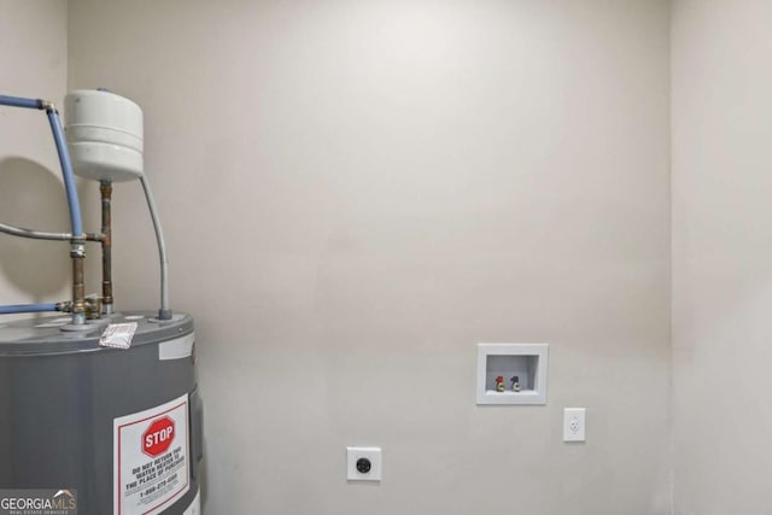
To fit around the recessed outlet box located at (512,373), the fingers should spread 0.235 m.
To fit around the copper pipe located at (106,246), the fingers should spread 0.029 m.
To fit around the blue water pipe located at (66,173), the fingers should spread 0.025 m.
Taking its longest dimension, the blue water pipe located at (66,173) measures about 0.329 m.
